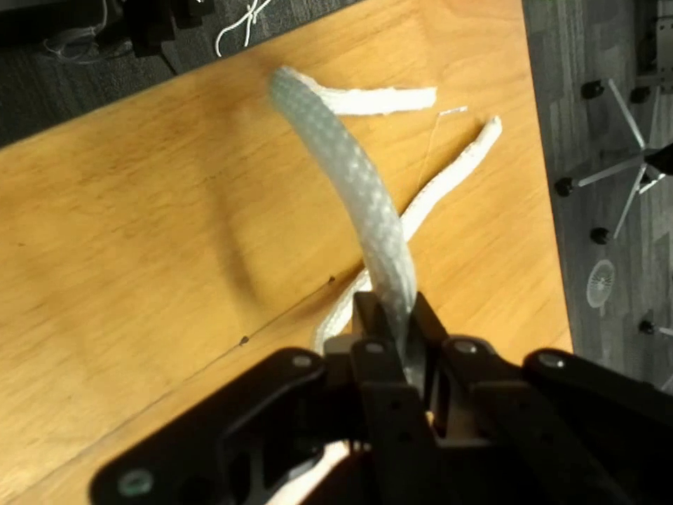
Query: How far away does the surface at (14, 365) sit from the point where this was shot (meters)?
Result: ~0.222 meters.
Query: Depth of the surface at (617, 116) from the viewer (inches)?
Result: ~87.5 inches.
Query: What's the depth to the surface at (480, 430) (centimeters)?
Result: ~10.4 centimeters.
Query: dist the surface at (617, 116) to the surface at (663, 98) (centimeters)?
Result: ~38.9 centimeters.
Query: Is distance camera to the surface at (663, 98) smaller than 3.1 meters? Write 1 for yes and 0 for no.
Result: 1
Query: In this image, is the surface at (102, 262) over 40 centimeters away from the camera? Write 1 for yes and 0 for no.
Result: 0
